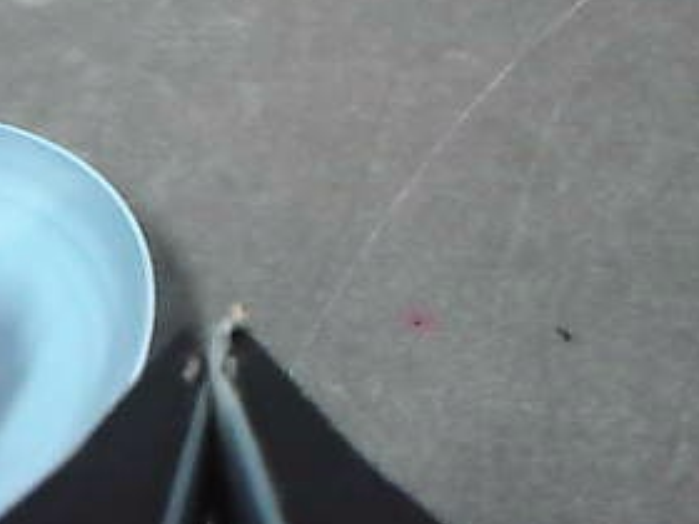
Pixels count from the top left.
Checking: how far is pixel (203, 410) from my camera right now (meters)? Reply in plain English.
Relative to the camera, pixel (203, 410) sits at a depth of 0.107 m.
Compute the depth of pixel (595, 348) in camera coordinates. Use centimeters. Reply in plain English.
Looking through the camera, pixel (595, 348) is about 29.8 cm away.
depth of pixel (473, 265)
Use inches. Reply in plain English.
From the viewpoint of this photo, pixel (473, 265) is 12.6 in away.
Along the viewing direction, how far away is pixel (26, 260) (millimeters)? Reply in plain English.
The distance from the camera to pixel (26, 260) is 317 mm.
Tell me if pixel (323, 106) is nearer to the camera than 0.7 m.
yes
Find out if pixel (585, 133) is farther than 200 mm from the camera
yes
